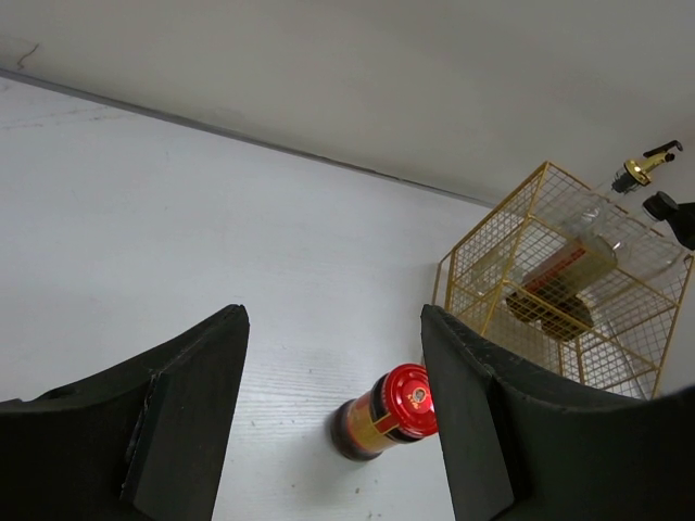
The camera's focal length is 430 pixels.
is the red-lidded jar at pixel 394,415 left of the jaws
no
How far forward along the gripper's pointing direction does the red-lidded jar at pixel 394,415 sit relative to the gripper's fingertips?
Looks like 1.8 in.
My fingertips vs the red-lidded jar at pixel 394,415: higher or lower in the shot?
The fingertips are higher in the shot.
